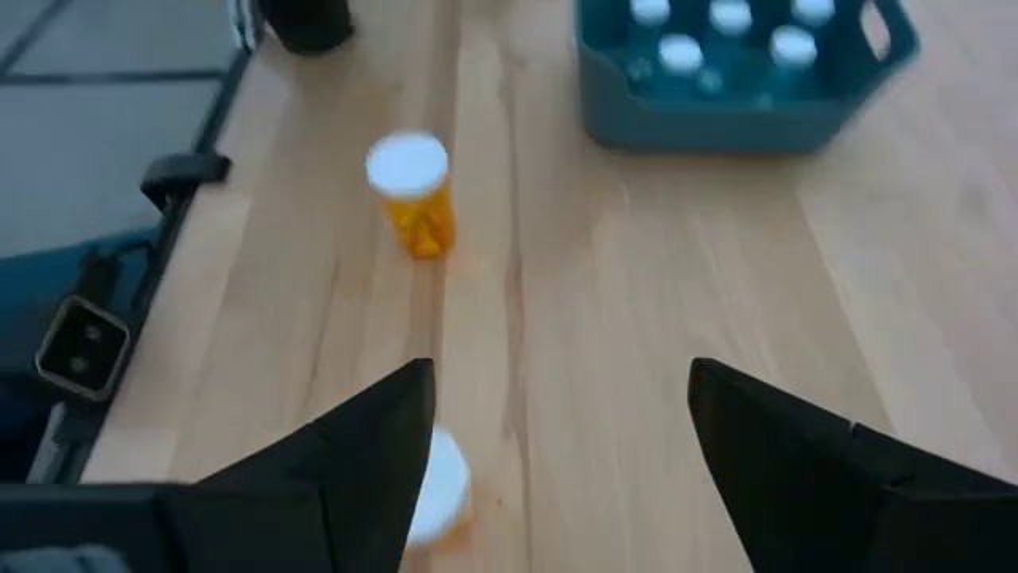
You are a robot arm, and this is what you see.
After a pan to centre the white-capped bottle seen at column 792, row 46 that goes twice as far as needed, on which side of centre does the white-capped bottle seen at column 792, row 46 end up, left or right? -> left
To swap the places of the white-capped bottle seen at column 792, row 46 and the white cap seen at column 407, row 158, which way in the image must the white cap seen at column 407, row 158 move, left or right? -> right
For a loop over y counting up from 0 in top-left-origin pixel coordinates, which is reached first, the white cap seen at column 407, row 158 or the white-capped bottle seen at column 792, row 46? -> the white-capped bottle
